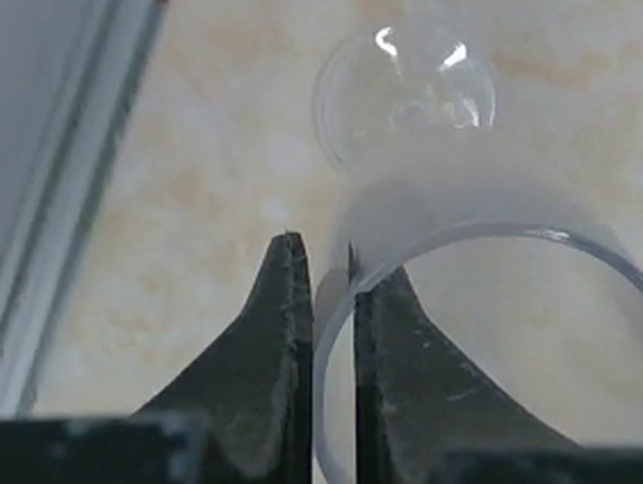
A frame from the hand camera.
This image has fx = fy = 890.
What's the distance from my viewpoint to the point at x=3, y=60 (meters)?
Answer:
Around 0.455 m.
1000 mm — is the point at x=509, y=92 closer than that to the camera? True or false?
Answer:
true
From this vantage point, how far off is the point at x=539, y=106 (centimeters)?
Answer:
Maybe 42.9 cm.
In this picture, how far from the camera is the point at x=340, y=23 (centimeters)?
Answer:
44.9 cm or so.
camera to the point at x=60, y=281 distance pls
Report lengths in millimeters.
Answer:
Roughly 463 mm.
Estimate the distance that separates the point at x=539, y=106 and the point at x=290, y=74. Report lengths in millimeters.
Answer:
Estimated: 125 mm.
